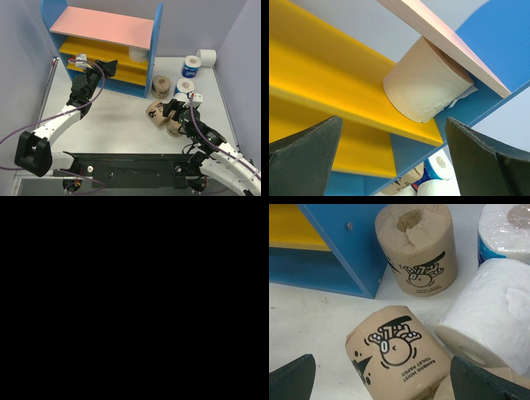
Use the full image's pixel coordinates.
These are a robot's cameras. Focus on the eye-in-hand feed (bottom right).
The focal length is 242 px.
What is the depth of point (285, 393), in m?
0.10
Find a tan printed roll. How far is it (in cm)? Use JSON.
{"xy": [398, 361], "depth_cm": 26.2}
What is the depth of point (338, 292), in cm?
45.3
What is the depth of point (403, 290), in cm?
40.9
